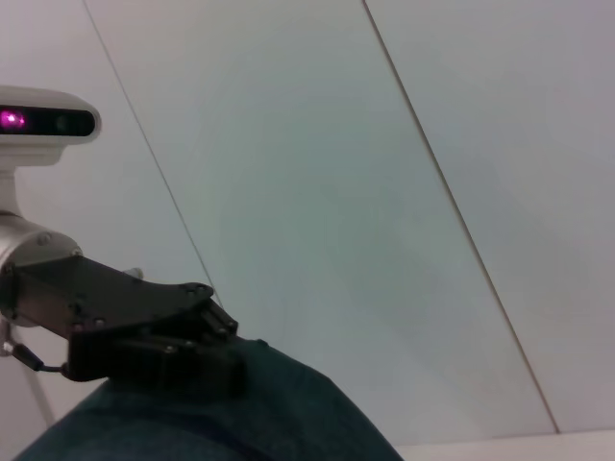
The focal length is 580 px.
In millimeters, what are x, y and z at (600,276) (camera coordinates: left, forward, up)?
(-221, 453, -34)

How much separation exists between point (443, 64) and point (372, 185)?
0.418 ft

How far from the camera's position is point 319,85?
55.4cm

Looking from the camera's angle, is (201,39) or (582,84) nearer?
(582,84)

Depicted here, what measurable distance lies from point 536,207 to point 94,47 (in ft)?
1.883

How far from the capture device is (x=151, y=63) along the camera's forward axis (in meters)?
0.683

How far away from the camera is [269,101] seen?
59.3 cm

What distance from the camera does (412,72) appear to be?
0.498 m

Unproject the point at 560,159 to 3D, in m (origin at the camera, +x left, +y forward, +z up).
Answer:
(-0.188, 0.447, 0.055)

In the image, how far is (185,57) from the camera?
2.119ft

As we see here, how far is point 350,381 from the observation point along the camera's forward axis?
0.639m

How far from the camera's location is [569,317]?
18.74 inches

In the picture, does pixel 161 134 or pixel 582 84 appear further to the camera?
pixel 161 134

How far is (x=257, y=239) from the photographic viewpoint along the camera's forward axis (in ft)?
2.167

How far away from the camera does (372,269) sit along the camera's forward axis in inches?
22.75

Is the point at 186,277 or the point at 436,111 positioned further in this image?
the point at 186,277

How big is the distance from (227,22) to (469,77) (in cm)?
26.3

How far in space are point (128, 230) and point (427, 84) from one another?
49.4 centimetres

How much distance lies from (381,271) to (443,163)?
0.127m

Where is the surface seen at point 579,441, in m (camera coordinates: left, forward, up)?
(-0.223, 0.492, -0.175)

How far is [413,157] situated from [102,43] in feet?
1.461
